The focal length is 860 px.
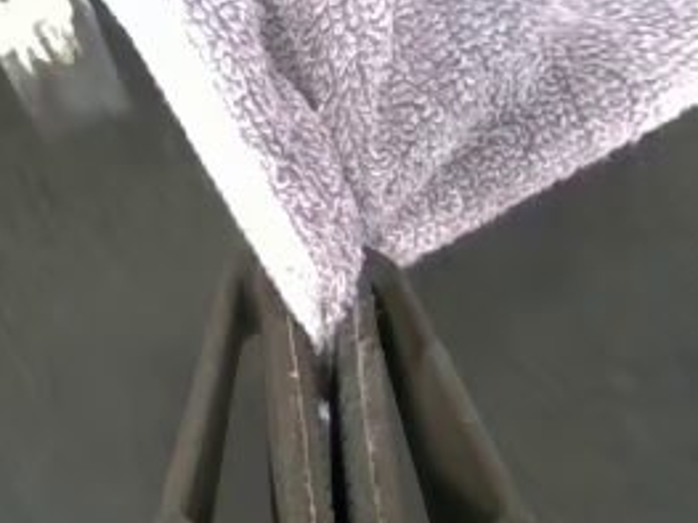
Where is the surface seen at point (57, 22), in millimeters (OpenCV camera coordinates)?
(-54, -44, 153)

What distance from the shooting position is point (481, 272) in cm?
18.9

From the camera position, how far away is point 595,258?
19.6 centimetres

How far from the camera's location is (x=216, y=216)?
169 mm

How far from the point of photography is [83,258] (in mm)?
161

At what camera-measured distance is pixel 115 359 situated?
0.17m

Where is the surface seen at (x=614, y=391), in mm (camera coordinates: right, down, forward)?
(59, 30, 205)

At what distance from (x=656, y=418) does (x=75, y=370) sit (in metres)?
0.13

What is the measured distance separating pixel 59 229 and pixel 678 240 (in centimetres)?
13.4

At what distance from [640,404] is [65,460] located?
0.13 m

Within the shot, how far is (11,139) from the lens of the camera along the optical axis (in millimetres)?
153

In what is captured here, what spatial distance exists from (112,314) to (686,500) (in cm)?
14.5

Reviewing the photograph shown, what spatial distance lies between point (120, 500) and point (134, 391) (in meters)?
0.02

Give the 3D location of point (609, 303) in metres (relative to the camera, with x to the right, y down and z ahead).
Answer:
(0.057, 0.010, 0.200)

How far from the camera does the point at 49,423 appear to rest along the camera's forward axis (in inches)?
6.48

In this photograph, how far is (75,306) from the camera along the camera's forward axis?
163 millimetres

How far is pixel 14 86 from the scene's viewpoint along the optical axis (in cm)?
15.2
